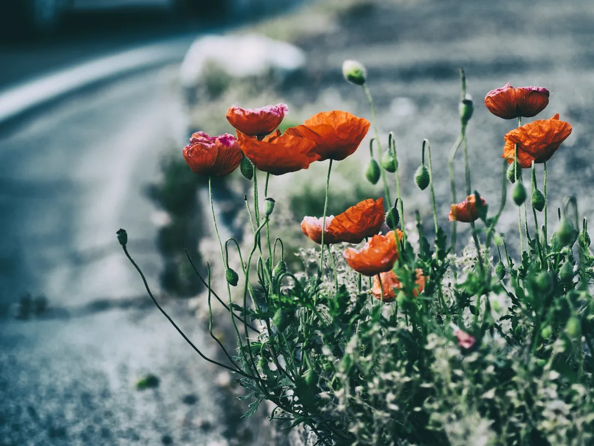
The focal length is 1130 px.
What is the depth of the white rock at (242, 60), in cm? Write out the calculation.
Endpoints: (180, 71), (303, 51)
Actual span ≈ 28.1 cm
Apparent span = √((303 - 180)² + (71 - 51)²) = 125 px
Depth = focal length · actual span / apparent span = 1130 · 28.1 / 125 = 254.0 cm
